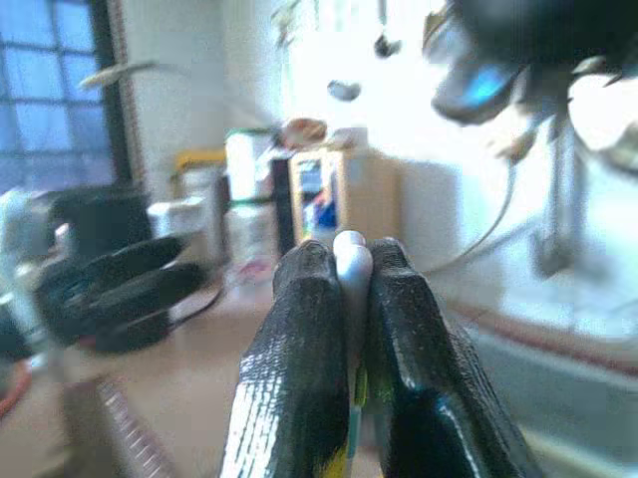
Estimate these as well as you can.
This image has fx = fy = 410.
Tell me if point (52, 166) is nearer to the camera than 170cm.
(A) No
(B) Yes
(B)
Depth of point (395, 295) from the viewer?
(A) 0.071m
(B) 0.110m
(A)
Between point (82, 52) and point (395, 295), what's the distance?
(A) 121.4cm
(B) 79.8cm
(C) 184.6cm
(A)
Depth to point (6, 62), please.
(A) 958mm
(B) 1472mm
(A)
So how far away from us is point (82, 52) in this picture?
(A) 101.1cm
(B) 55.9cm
(A)
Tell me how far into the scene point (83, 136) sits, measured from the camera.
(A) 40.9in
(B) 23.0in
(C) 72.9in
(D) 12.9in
(A)
